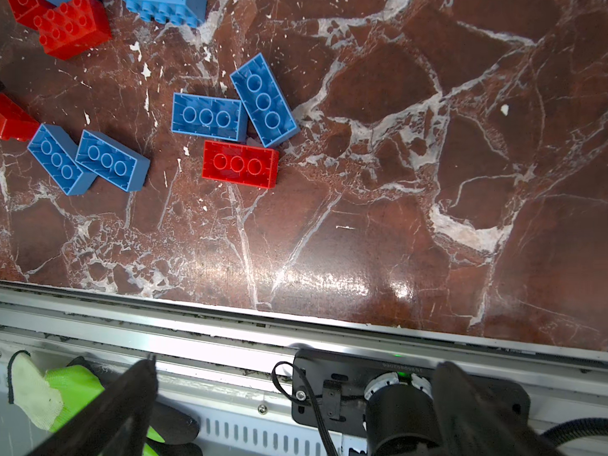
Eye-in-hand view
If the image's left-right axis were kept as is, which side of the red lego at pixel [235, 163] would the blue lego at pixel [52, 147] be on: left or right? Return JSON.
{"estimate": "left"}
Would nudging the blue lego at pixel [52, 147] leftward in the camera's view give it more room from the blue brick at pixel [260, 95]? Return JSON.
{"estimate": "yes"}
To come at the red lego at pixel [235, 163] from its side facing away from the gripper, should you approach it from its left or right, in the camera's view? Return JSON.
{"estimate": "left"}
